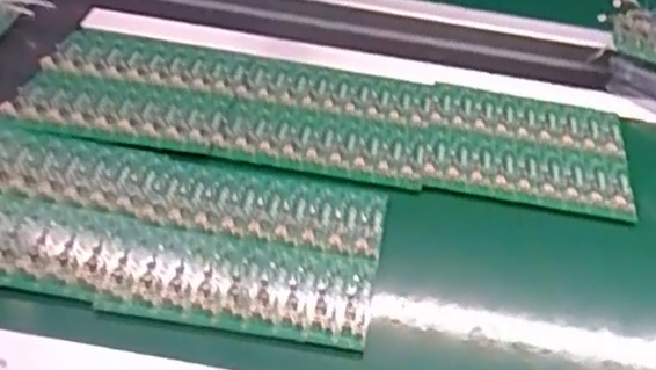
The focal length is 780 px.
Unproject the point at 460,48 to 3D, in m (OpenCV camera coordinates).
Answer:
(0.156, -0.161, 0.915)

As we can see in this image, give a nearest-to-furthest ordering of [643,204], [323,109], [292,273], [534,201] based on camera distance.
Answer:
1. [292,273]
2. [534,201]
3. [323,109]
4. [643,204]

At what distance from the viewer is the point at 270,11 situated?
942mm

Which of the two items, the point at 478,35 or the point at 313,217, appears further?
the point at 478,35

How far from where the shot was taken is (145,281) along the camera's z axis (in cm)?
58.2

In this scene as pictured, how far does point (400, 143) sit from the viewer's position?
72.8 cm

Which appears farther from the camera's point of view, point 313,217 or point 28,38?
point 28,38

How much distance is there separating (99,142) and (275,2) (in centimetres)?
32.3

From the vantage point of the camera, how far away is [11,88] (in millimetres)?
742

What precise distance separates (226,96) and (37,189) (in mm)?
198

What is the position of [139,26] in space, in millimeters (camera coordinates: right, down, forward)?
(-203, -171, 865)

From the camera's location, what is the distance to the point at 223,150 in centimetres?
70.5

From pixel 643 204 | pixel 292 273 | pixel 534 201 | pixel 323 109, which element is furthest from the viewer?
pixel 643 204

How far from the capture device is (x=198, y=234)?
0.621m

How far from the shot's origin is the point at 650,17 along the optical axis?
0.865m

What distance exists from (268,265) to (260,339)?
70 millimetres

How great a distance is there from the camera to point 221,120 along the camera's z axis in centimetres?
72.3

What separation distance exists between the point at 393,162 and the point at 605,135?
0.725 feet

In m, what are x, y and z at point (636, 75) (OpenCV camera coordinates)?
(0.333, -0.118, 0.824)

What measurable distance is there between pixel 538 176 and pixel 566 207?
1.48 inches

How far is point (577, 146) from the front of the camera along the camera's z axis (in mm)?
748

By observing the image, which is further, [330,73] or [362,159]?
[330,73]

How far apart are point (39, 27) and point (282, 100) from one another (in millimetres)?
266
